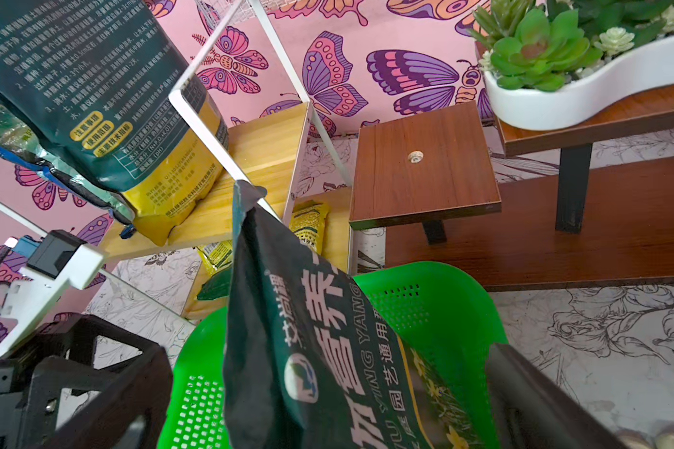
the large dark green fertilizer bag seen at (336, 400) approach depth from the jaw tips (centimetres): 3
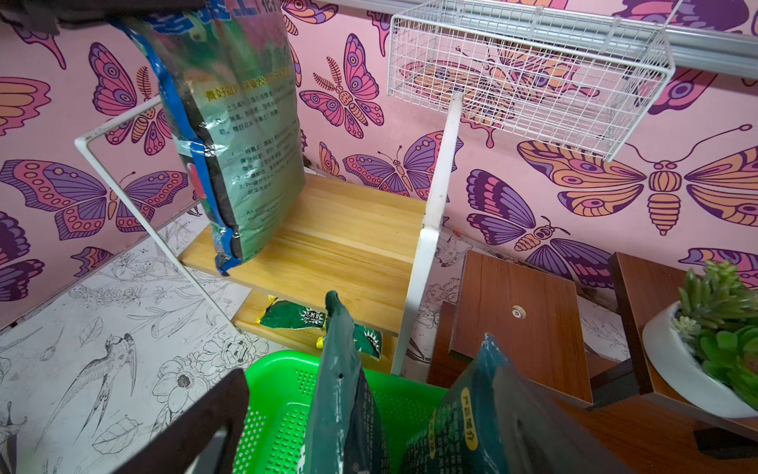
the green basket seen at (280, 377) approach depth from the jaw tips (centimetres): 19
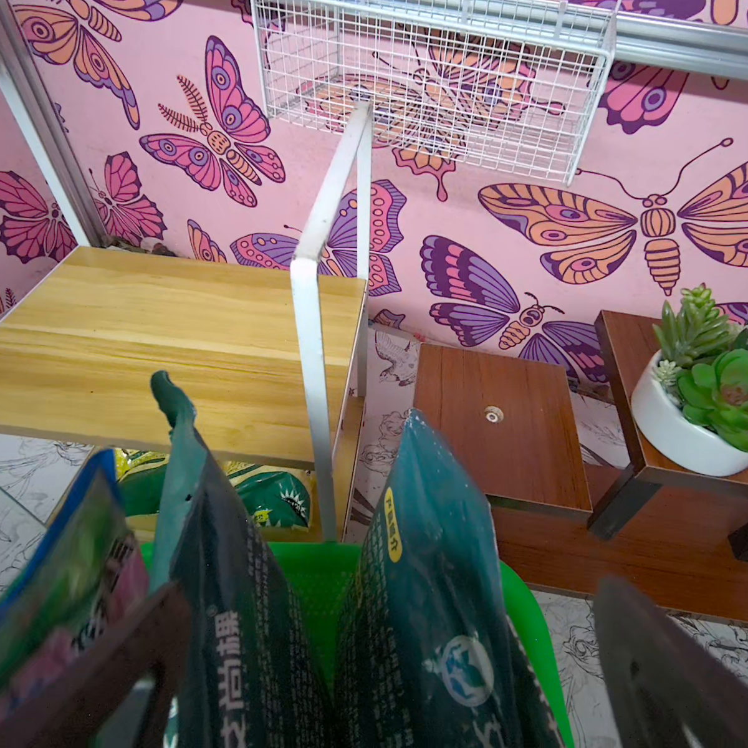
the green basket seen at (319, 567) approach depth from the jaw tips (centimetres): 19
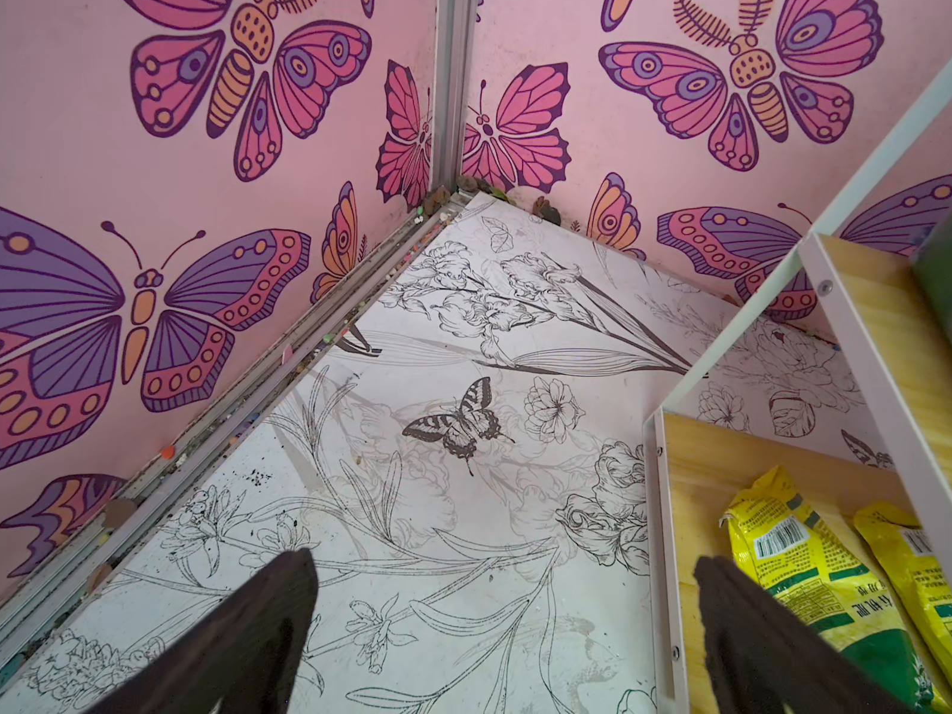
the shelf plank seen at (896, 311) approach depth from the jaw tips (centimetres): 10
